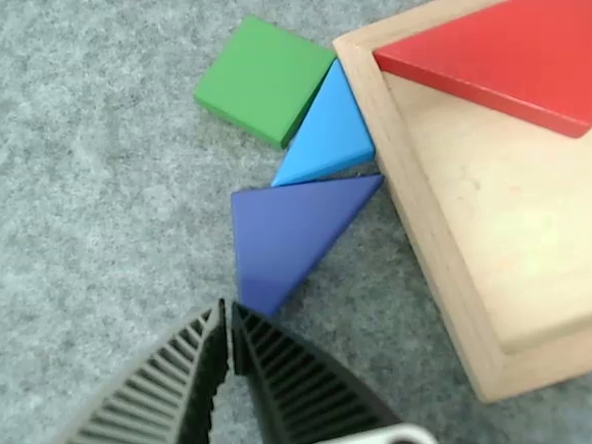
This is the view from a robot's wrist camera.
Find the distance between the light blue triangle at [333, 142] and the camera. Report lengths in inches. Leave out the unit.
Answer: 5.6
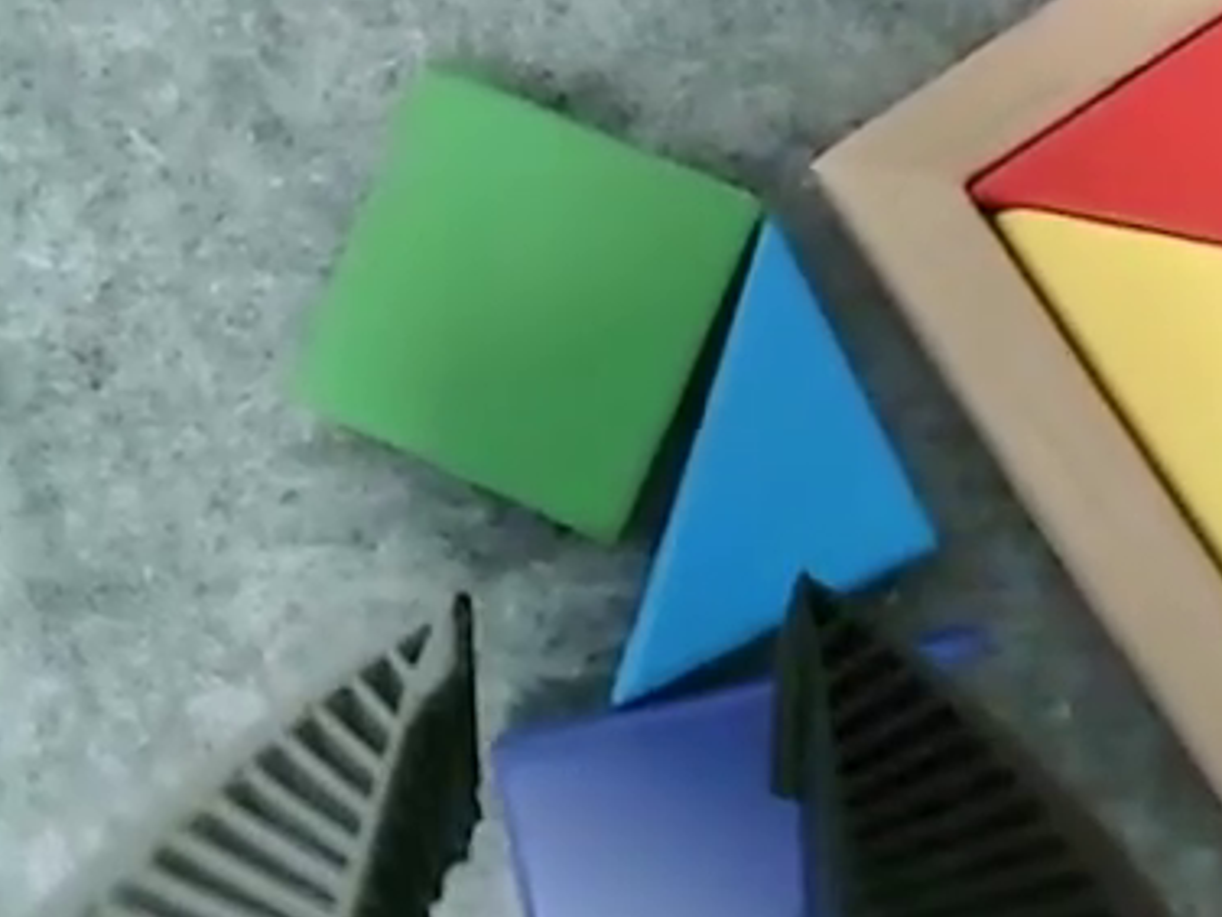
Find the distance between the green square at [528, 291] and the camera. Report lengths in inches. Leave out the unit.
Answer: 5.5
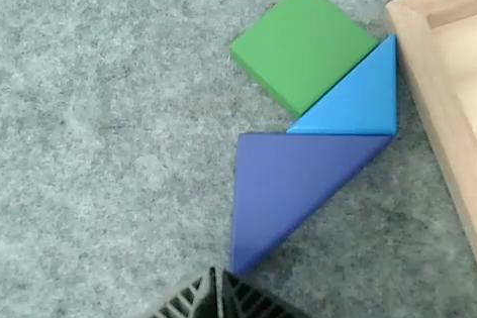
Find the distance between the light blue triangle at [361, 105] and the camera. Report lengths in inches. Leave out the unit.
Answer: 5.6
